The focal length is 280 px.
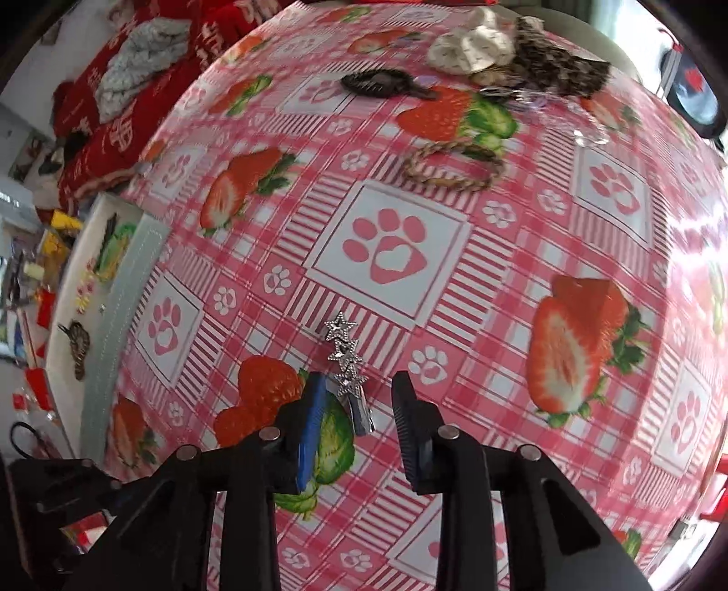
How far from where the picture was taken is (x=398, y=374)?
0.117 m

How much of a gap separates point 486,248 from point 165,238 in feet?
0.817

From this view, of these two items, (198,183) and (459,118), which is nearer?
(459,118)

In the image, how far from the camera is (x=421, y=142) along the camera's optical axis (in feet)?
0.521

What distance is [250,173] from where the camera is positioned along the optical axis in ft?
0.623

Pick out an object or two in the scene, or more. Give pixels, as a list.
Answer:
- grey knit (141,50)

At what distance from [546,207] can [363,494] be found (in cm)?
19.2

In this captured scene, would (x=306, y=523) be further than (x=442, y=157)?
No

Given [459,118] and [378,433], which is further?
[459,118]

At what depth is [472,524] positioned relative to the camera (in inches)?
1.74

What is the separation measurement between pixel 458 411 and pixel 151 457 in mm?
237

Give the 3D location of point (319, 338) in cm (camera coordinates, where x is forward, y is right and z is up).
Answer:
(14.7, -2.0, -1.5)

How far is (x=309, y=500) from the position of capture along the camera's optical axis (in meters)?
0.129

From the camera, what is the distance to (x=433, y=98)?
0.543 feet

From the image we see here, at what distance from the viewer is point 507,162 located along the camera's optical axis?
5.57 inches

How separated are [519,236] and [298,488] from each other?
15.4cm

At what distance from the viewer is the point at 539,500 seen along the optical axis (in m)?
0.047

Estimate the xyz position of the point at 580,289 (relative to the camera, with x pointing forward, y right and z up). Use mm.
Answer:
(116, 122, 11)
